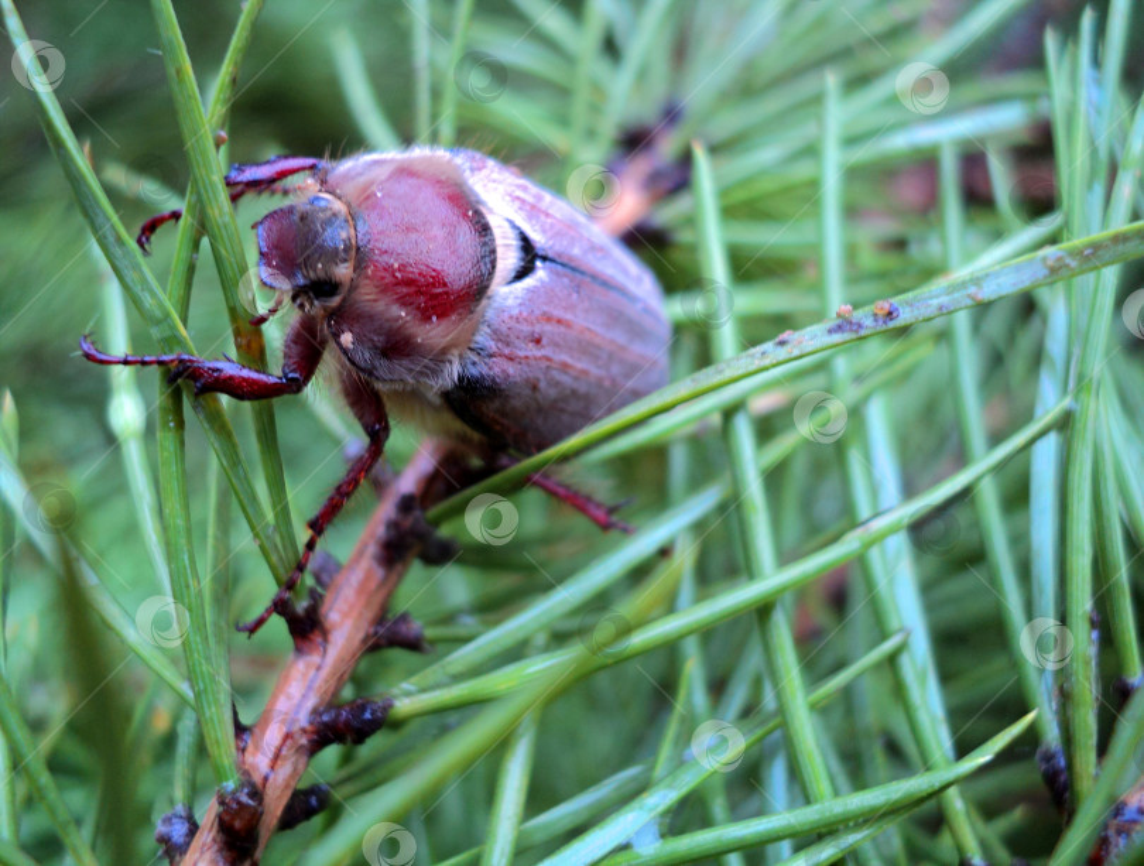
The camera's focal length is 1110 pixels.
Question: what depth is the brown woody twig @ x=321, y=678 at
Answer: 52 mm

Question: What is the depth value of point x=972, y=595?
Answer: 69 mm

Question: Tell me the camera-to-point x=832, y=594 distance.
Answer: 78 mm

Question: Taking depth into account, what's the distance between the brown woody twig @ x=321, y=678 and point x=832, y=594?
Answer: 40 mm

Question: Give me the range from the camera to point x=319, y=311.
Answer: 63 mm

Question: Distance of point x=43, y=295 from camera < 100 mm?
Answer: Yes

